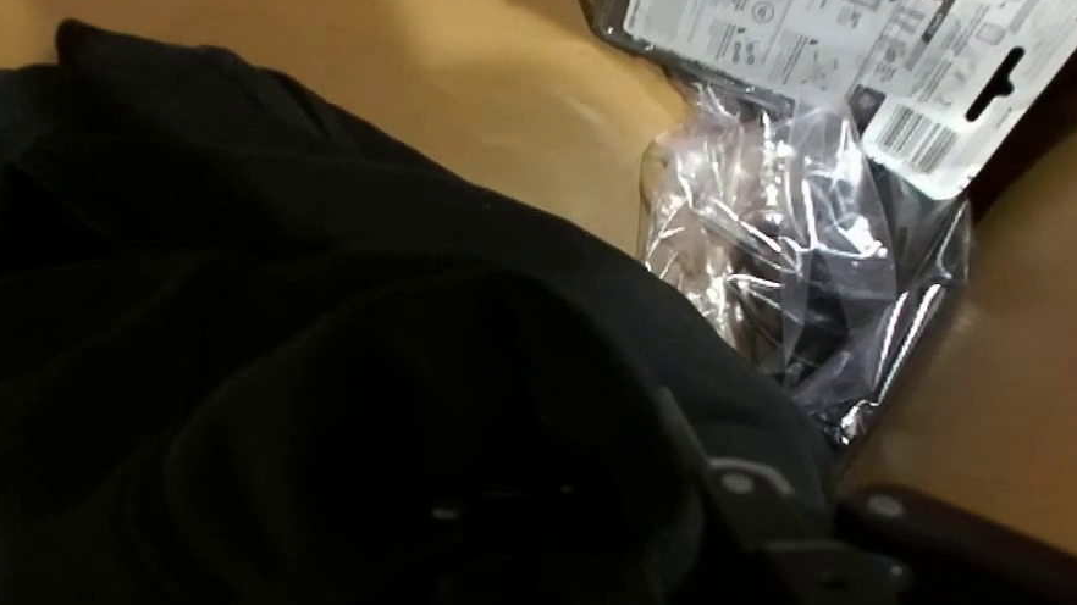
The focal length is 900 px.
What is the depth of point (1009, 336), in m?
0.318
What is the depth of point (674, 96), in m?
0.412
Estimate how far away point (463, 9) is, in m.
0.414
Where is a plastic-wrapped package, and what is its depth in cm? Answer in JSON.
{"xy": [804, 247], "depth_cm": 36.7}
